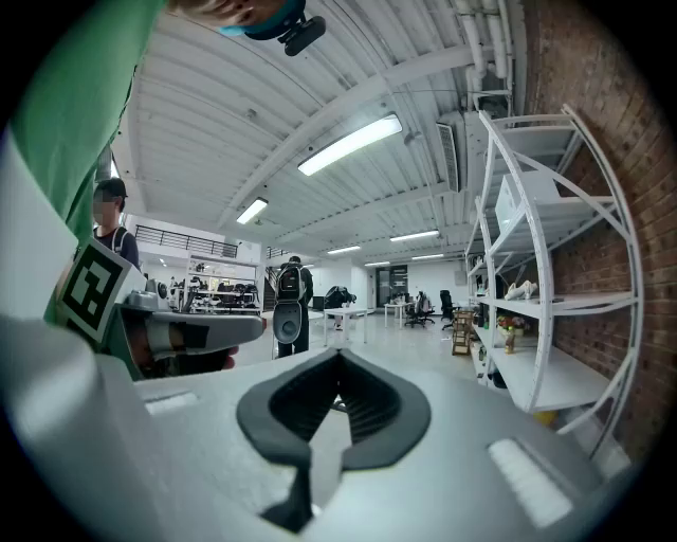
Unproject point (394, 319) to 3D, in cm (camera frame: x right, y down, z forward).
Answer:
(228.5, 203.7, 631.2)

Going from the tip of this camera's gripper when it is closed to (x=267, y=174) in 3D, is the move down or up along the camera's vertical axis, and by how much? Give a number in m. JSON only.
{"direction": "up", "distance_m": 1.403}

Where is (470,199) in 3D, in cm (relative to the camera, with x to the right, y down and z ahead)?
(261.5, -142.2, 249.6)

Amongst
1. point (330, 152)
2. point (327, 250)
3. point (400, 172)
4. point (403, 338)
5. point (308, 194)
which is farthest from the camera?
point (327, 250)

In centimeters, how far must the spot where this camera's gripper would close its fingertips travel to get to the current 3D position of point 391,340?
390.7

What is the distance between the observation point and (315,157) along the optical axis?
1.468 meters

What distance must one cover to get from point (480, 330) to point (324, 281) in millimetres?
4650

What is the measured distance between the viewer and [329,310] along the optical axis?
3156 millimetres

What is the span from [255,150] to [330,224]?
2196 mm

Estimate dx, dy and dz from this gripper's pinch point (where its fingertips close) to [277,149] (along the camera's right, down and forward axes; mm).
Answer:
(-746, -1527, 1488)

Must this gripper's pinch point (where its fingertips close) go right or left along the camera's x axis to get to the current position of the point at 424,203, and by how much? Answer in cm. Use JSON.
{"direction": "right", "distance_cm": 174.8}

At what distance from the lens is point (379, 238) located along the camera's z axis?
4885mm

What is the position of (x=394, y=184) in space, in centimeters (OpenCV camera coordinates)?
(93.0, -146.4, 244.2)

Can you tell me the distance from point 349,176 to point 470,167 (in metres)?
1.697

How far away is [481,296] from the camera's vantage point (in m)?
1.589

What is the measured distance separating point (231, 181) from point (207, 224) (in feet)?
6.773

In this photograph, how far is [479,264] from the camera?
1.437 meters

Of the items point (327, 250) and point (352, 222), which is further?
point (327, 250)

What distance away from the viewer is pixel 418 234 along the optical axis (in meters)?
3.521

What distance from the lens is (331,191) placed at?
266.3 cm

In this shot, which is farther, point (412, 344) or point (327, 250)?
point (327, 250)

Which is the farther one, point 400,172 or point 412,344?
point 412,344

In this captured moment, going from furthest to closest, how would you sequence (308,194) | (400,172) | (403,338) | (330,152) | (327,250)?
(327,250), (403,338), (308,194), (400,172), (330,152)

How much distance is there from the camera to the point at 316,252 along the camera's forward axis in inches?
196.68

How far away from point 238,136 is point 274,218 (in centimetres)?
231.0

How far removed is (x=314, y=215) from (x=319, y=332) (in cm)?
306.0

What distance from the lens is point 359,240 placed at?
5026 mm
